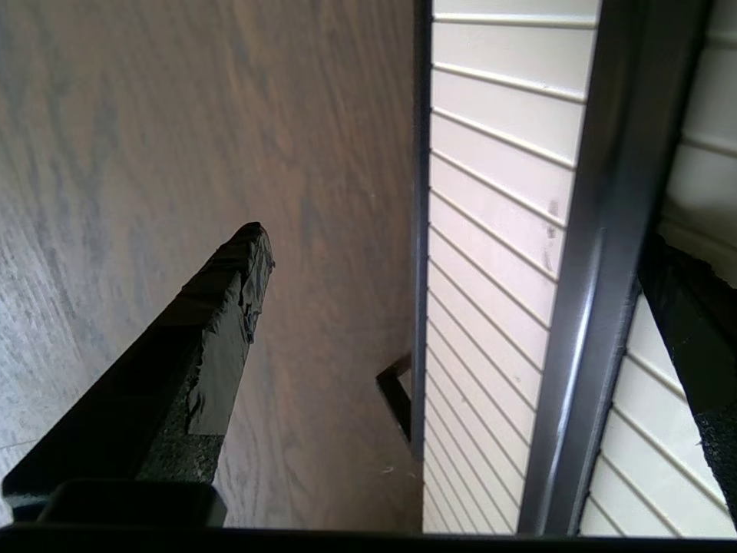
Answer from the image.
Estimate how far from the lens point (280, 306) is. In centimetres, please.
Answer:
42.2 centimetres
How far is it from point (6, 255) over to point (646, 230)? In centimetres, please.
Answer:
38.2 centimetres
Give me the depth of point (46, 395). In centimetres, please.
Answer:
39.4 centimetres
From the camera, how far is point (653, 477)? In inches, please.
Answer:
5.6 inches
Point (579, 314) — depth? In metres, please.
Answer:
0.147 metres
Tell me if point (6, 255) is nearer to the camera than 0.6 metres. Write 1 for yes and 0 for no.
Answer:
1
